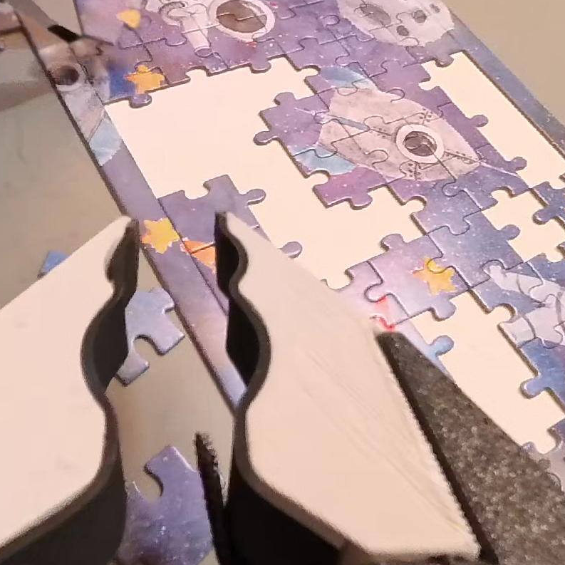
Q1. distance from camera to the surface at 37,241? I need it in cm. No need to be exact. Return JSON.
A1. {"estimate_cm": 19}

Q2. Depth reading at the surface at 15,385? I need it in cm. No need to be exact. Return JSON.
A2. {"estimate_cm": 8}

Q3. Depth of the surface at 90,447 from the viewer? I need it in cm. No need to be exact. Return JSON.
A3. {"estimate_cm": 7}

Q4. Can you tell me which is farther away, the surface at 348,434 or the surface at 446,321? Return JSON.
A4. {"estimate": "surface at 446,321"}

